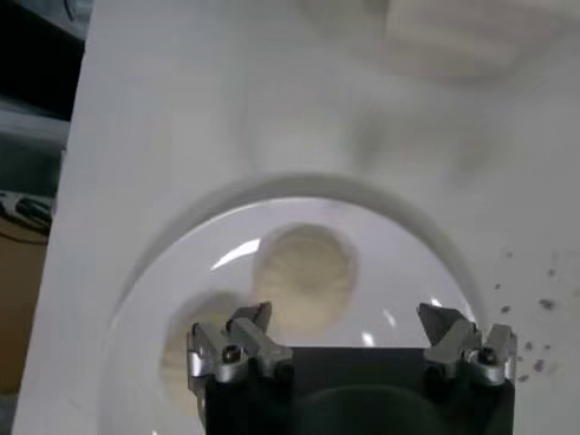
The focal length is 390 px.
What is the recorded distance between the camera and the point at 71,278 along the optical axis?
0.345 m

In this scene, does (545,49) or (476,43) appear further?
(545,49)

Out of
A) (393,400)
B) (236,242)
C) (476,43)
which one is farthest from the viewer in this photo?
(236,242)

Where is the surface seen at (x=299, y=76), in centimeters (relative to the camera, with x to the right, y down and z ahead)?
(0.9, -12.7, 35.6)

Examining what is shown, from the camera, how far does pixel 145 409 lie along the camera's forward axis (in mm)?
332

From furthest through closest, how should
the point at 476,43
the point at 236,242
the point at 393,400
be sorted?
the point at 236,242
the point at 476,43
the point at 393,400

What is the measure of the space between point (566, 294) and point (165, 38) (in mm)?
435

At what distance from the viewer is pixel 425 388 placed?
14.0cm

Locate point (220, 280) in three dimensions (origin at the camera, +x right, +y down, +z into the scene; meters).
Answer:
(-0.058, 0.053, 0.336)

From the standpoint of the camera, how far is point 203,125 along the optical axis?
0.354m

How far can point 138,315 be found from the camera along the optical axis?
0.325 metres

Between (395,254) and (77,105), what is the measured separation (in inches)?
11.87

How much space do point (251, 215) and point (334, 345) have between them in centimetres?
13.4

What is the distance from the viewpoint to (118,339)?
32.3cm

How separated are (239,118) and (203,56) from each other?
0.064 m

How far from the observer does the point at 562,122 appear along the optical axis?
35.2 centimetres

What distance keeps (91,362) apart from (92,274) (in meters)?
0.073

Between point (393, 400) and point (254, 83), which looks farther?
point (254, 83)

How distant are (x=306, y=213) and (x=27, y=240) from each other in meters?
1.049

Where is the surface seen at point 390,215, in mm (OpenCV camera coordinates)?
(91, -2, 347)

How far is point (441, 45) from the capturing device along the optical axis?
22.7cm

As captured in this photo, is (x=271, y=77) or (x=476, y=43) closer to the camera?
(x=476, y=43)

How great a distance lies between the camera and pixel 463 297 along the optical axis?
317mm
